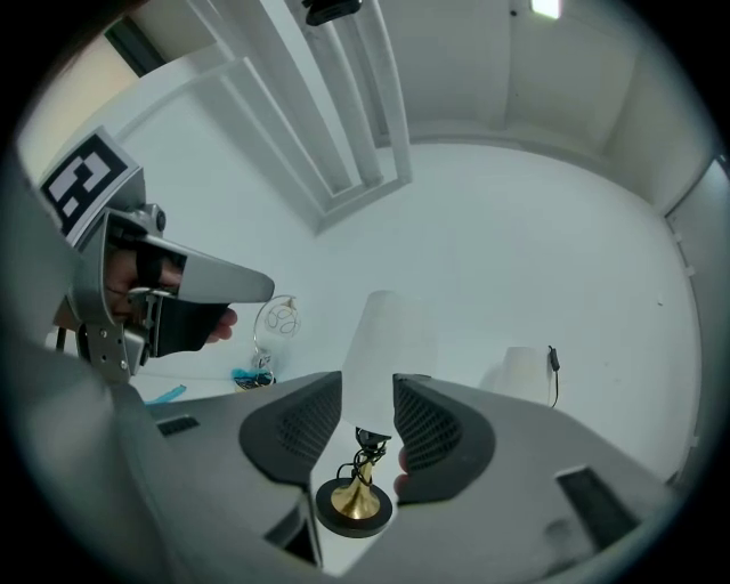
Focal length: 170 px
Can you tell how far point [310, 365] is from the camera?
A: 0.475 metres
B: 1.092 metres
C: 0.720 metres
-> C: 0.720 metres
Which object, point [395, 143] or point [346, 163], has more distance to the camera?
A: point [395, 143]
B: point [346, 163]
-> B: point [346, 163]
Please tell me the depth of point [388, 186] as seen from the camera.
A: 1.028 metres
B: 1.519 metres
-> A: 1.028 metres
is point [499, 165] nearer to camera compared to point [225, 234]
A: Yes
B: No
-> B: No
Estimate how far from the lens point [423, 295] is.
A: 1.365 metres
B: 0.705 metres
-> B: 0.705 metres
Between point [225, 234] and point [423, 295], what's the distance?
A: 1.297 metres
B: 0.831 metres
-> B: 0.831 metres
